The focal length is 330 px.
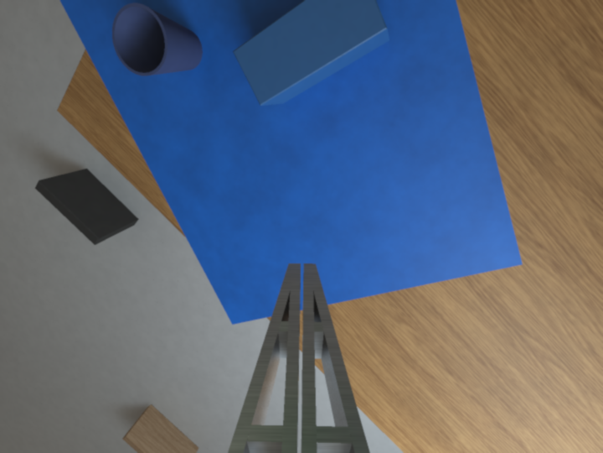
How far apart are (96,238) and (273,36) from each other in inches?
54.41

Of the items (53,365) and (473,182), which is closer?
(473,182)

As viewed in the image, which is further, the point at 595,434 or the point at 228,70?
the point at 595,434

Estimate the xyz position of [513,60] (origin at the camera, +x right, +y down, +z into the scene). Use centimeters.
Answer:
(21.4, -16.7, 33.6)

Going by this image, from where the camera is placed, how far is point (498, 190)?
382 millimetres

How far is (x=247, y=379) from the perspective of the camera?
182.1 centimetres

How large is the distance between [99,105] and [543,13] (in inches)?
21.61

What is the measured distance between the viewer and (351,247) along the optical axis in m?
0.458

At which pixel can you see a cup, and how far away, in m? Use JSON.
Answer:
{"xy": [148, 42], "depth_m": 0.388}

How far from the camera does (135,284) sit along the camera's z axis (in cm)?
178.1

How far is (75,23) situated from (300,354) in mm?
1540

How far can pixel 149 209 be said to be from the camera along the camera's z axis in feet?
5.153

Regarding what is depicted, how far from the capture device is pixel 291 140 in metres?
0.425

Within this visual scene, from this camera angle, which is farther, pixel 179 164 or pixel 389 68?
pixel 179 164

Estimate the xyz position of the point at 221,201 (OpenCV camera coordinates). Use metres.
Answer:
(-0.117, -0.036, 0.485)

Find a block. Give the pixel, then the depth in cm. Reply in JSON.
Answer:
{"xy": [309, 46], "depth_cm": 30.8}

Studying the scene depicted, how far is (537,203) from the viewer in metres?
0.377

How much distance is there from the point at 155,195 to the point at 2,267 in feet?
7.280

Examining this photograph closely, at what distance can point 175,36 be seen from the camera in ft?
1.151
